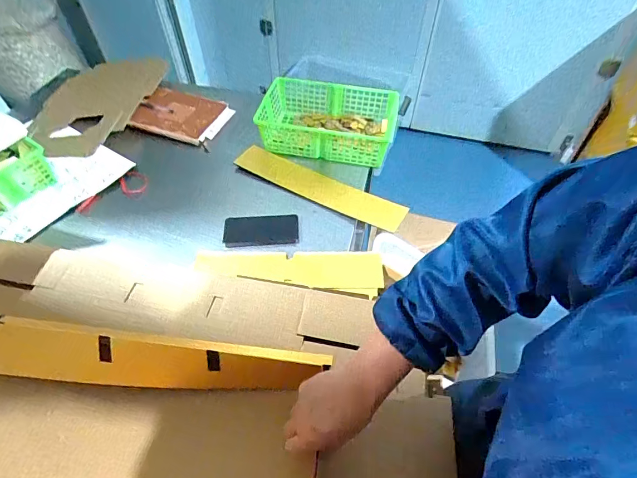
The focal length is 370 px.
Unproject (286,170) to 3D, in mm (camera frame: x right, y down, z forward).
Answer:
(-76, -164, 883)

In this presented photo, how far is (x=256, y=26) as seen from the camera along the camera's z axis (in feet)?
6.002

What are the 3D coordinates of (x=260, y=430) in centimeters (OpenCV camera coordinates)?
(-7.7, 25.5, 49.2)

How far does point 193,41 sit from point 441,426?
236.9cm

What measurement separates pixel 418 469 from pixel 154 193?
0.772 m

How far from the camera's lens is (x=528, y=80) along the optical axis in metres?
1.674

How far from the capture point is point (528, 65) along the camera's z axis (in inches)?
63.11

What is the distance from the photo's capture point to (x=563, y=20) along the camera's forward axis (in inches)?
53.66

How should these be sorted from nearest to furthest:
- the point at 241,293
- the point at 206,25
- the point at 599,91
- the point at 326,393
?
the point at 326,393 < the point at 241,293 < the point at 599,91 < the point at 206,25

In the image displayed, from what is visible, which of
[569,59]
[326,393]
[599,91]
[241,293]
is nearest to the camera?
[326,393]

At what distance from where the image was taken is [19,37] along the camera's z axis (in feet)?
5.784

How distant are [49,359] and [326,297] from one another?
15.50 inches

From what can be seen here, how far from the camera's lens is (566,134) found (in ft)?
6.261

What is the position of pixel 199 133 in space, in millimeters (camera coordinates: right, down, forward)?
(-307, -271, 955)

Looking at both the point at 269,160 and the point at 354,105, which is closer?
the point at 269,160

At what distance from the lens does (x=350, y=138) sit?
87.1 centimetres

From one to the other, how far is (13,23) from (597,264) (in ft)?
7.894

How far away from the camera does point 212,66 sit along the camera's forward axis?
2332mm

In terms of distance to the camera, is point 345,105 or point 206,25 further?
point 206,25

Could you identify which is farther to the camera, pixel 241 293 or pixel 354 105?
pixel 354 105

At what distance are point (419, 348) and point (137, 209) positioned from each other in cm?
71.0

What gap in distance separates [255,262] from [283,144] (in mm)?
332

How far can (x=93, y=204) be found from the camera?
0.842m
